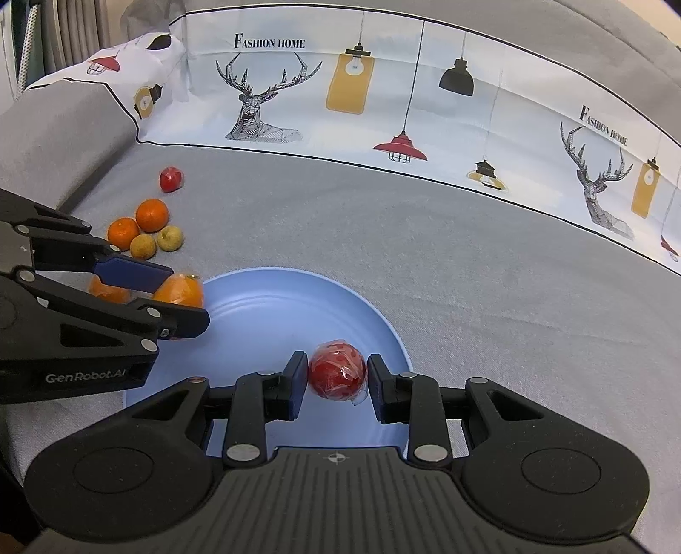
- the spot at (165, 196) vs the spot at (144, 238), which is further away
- The spot at (165, 196), by depth.
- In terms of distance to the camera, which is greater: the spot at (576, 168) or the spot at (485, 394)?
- Farther: the spot at (576, 168)
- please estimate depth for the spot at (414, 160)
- The depth is 44.1 cm.
